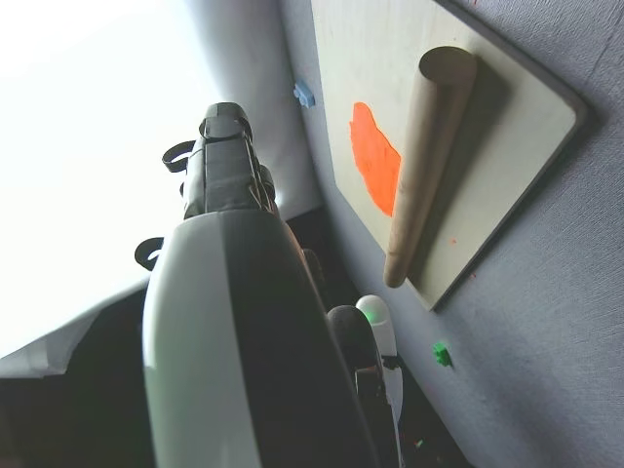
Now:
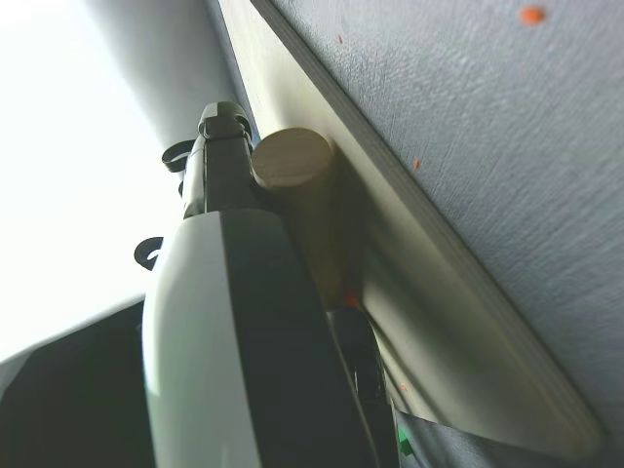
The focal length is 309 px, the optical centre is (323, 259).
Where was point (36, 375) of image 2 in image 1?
[102, 334]
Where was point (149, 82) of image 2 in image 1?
[219, 49]
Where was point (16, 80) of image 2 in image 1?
[118, 49]
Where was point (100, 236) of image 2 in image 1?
[167, 193]
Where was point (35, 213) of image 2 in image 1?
[118, 170]
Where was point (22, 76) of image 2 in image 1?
[124, 45]
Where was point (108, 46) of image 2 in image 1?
[191, 18]
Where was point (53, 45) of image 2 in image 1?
[150, 18]
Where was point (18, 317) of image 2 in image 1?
[92, 274]
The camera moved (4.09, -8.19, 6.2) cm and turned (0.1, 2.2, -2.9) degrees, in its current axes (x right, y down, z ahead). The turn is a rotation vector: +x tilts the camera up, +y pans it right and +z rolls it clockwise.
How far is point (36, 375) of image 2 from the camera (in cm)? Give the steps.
Match in image 1: (102, 334)
Lens distortion: too large to triangulate
Estimated depth ≈ 53.1 cm
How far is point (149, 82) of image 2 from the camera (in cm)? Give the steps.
Match in image 1: (219, 49)
Lens distortion: too large to triangulate
Estimated depth ≈ 27.6 cm
